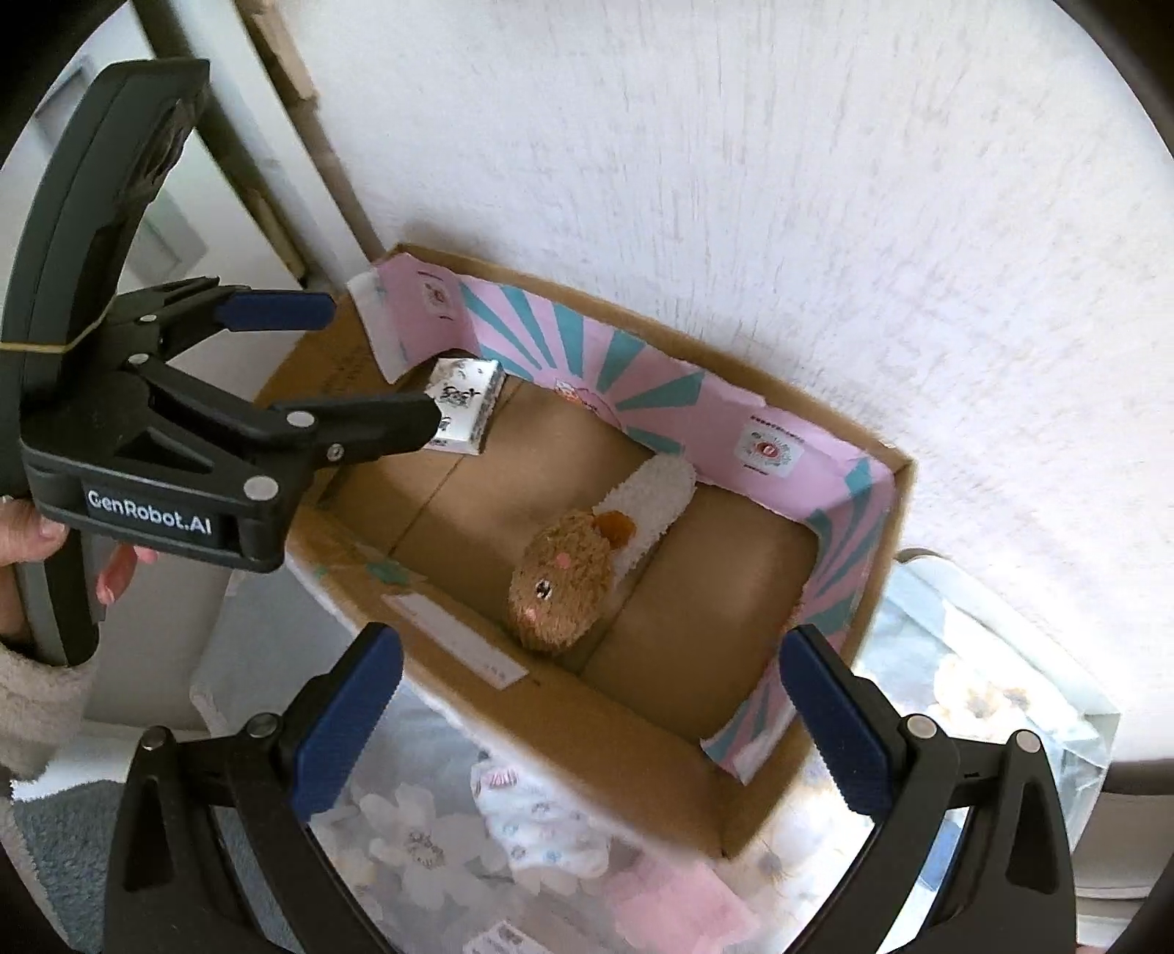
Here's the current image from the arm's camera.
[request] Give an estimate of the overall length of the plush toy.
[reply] Looks like 11.8 cm.
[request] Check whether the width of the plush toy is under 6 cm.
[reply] yes
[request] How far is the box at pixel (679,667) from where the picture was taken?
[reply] 21.2 cm.
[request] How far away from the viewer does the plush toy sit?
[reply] It's about 19.8 cm away.
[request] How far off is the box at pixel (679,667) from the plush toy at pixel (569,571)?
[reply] Somewhere around 7.7 cm.
